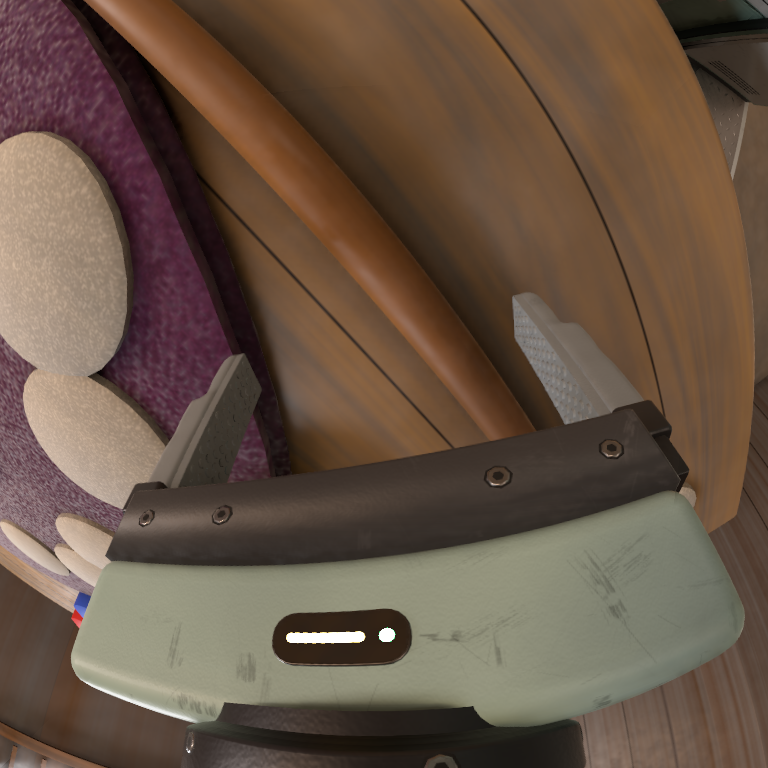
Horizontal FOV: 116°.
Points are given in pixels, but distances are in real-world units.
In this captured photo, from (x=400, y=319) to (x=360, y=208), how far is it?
1.95 inches

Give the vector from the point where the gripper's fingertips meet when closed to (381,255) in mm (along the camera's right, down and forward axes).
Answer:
(1, -34, -8)

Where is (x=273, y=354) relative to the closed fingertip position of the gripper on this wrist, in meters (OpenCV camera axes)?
(-0.058, 0.000, 0.048)

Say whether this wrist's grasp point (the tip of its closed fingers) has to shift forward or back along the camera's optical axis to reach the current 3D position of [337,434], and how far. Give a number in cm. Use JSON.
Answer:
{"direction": "forward", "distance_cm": 8.2}

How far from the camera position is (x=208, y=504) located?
0.067m

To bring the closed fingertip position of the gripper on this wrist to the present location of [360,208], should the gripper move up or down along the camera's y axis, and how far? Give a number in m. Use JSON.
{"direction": "up", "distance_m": 0.052}

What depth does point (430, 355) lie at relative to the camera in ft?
0.558

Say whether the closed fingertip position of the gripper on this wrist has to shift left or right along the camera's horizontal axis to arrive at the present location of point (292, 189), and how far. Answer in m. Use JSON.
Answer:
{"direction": "left", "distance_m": 0.032}

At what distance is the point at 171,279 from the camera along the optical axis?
0.505 feet

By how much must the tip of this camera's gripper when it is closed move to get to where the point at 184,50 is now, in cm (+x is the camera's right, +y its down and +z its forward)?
(-7.3, -11.0, -6.2)

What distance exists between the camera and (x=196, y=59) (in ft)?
0.305

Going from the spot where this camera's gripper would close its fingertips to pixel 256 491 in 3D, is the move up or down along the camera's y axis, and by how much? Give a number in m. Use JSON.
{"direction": "down", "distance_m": 0.037}

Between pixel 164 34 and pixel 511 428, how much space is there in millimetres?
246

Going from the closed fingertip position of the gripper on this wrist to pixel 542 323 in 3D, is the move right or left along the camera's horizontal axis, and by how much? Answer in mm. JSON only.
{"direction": "right", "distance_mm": 55}

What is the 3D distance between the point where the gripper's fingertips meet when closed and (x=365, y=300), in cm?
3.9

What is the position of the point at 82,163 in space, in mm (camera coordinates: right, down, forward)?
(-134, -98, 111)

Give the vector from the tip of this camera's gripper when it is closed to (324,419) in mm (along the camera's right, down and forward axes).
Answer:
(-34, 38, 75)

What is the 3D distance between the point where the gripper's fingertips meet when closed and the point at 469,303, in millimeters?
58

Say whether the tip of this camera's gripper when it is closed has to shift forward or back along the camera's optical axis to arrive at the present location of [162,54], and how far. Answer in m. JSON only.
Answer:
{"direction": "back", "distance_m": 0.063}
